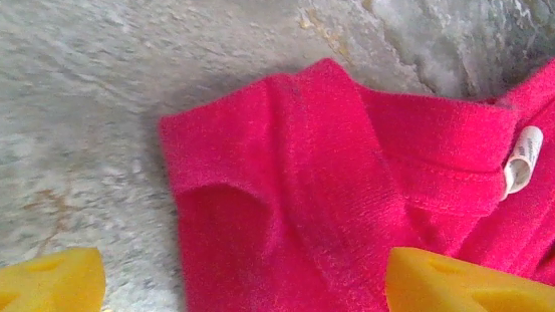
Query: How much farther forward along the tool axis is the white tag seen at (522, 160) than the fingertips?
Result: 3.9 centimetres
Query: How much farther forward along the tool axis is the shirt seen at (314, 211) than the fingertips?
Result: 2.6 centimetres
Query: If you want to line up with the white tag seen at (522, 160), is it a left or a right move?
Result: Right
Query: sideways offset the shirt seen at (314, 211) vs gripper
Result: 2.1 centimetres to the right
